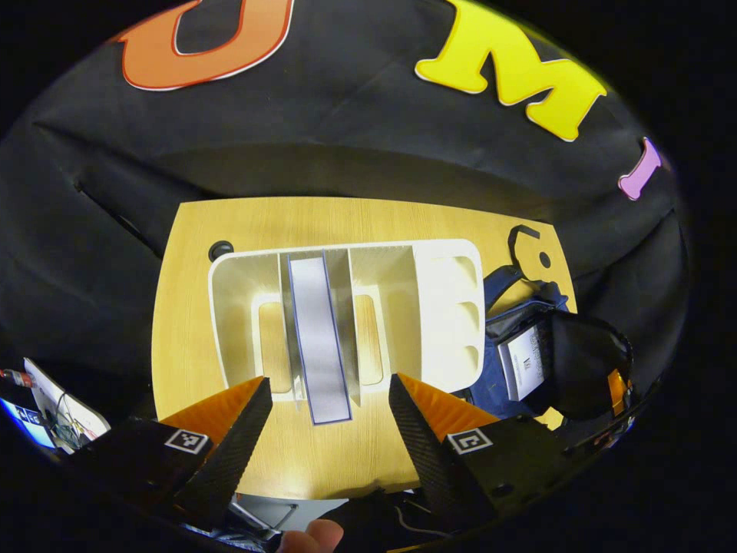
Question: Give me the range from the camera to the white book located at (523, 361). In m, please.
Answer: 0.421 metres

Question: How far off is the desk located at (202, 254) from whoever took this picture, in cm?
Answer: 39.0 centimetres

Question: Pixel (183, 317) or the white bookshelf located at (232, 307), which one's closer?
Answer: The white bookshelf located at (232, 307)

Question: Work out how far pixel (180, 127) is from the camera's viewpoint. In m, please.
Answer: 0.233 metres

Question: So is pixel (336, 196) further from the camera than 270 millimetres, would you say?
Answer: Yes

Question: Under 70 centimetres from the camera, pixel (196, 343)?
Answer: Yes

